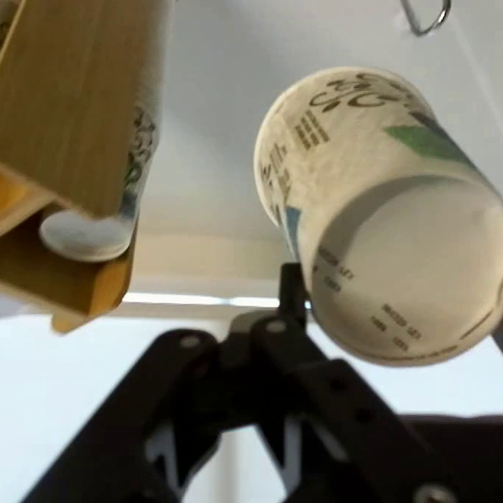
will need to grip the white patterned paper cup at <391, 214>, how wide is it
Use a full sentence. From the image, the width of the white patterned paper cup at <391, 214> is estimated at 55 millimetres.
